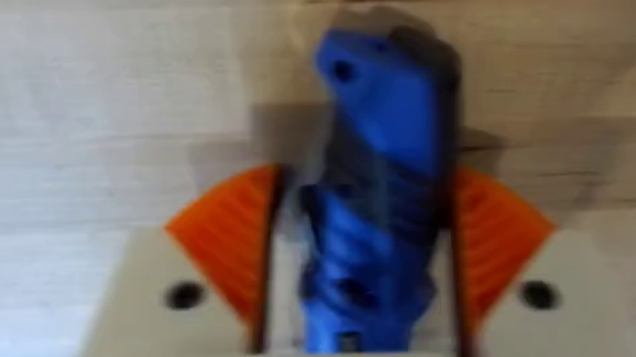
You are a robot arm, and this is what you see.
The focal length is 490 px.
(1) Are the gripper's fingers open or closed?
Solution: Open, on either side of an object
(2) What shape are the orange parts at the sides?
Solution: Roughly triangular wedges
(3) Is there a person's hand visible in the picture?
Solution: No, there is no hand in view.
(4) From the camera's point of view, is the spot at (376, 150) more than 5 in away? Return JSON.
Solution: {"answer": true}
